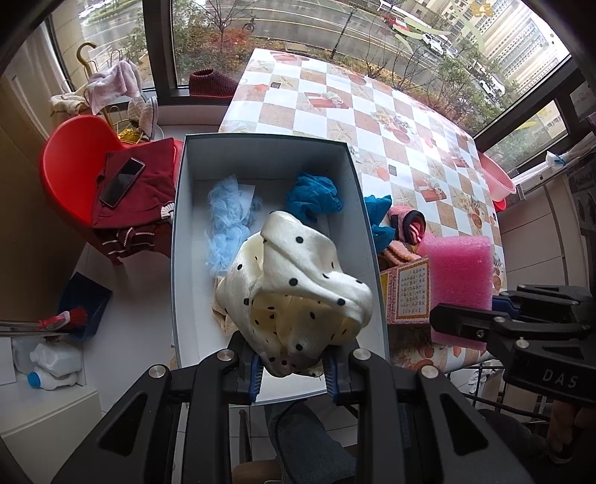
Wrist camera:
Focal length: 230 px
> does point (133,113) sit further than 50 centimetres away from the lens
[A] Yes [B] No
[A]
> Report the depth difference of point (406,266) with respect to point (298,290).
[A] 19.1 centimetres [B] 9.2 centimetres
[A]
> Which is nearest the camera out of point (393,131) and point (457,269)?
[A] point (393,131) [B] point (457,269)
[B]
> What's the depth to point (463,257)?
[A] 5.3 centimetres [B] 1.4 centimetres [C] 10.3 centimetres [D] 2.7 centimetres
[C]
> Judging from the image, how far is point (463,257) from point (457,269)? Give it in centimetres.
0.8 centimetres
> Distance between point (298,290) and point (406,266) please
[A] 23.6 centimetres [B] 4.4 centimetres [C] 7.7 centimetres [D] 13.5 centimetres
[A]
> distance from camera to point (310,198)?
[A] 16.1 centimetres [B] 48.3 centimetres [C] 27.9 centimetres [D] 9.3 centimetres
[C]
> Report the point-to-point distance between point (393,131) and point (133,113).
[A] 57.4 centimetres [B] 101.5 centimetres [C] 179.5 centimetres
[B]
